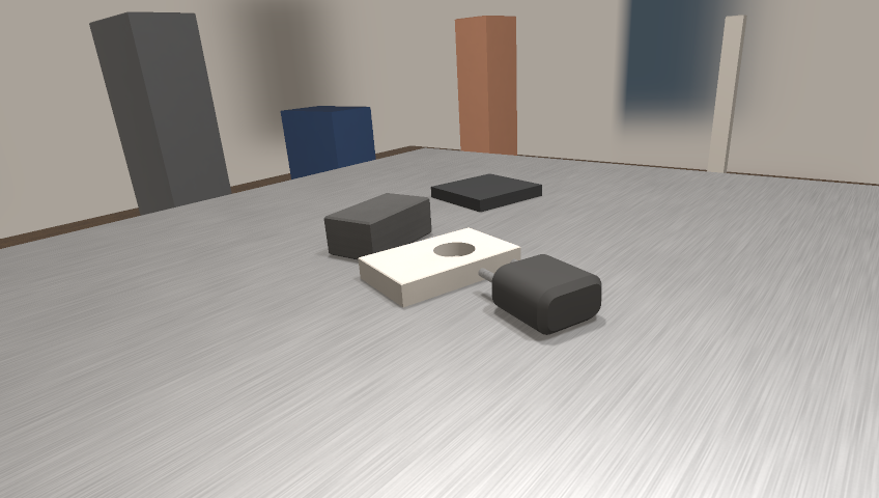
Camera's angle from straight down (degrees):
70
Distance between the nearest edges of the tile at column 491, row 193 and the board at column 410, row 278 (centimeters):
7
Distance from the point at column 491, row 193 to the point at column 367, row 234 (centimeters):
14
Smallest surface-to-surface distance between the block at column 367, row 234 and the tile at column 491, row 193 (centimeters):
5
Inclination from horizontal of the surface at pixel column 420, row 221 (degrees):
90
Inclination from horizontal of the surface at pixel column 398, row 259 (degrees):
0
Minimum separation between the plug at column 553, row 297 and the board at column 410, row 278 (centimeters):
1
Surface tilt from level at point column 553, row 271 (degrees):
0
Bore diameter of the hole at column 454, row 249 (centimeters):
2
